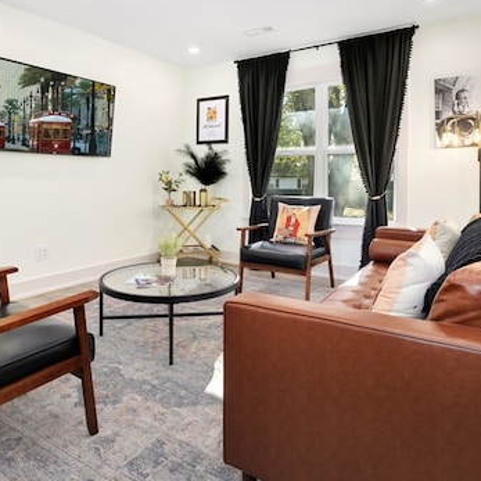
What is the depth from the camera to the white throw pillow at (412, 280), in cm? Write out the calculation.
Edge pixels: (429, 233), (389, 315)
True size across the view ≈ 30.7 cm
Size in the image = √((429 − 389)² + (315 − 233)²) = 91 px
Focal length ≈ 390 px
Depth = focal length × true size ÷ size in the image = 390 × 30.7 ÷ 91 = 131.6 cm
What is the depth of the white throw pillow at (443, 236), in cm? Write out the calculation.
Edge pixels: (433, 222), (451, 251)
True size across the view ≈ 17.8 cm
Size in the image = √((451 − 433)² + (251 − 222)²) = 34 px
Depth = focal length × true size ÷ size in the image = 390 × 17.8 ÷ 34 = 204.2 cm
